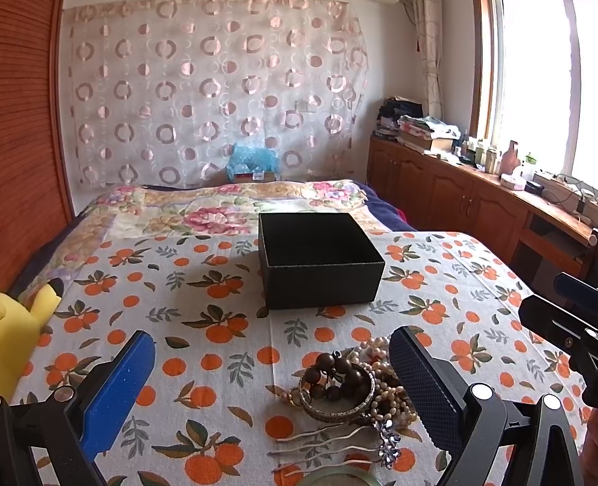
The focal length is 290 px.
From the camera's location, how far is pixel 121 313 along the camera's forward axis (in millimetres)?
271

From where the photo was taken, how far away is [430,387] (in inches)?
3.00

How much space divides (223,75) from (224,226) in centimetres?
131.4

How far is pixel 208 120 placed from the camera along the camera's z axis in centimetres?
188.1

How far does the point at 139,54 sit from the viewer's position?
1.483 meters

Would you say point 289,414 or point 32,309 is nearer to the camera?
point 289,414

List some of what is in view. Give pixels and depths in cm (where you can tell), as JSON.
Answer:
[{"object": "open black box", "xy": [318, 259]}, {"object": "metal bangle", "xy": [337, 406]}, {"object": "floral quilt", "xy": [225, 210], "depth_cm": 124.9}]

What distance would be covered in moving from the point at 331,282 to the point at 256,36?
2.065 metres

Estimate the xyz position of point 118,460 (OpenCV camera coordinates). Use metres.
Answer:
(-0.128, 0.160, 0.138)

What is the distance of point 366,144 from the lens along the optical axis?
228.6 cm

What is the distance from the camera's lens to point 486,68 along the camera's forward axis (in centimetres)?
145.4

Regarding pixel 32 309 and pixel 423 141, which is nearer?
pixel 32 309

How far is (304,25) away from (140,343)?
2.307 metres

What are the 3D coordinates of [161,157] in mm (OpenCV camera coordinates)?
(-984, -625, 1883)

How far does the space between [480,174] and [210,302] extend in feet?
5.263

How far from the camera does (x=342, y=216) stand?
40.5 cm

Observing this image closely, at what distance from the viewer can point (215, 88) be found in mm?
1789

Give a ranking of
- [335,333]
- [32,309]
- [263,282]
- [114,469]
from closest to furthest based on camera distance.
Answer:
[114,469] < [335,333] < [263,282] < [32,309]
